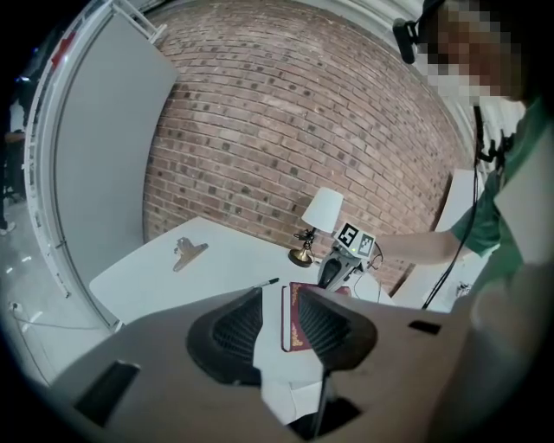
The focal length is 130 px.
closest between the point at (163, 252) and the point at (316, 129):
the point at (163, 252)
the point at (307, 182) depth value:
64.8 cm
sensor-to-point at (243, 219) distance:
69.6 cm
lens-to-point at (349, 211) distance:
70.8 cm
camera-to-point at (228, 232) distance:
65.6 cm
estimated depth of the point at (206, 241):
51.0 cm
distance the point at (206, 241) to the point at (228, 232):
15.5 cm
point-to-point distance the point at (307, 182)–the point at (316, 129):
28.3 cm
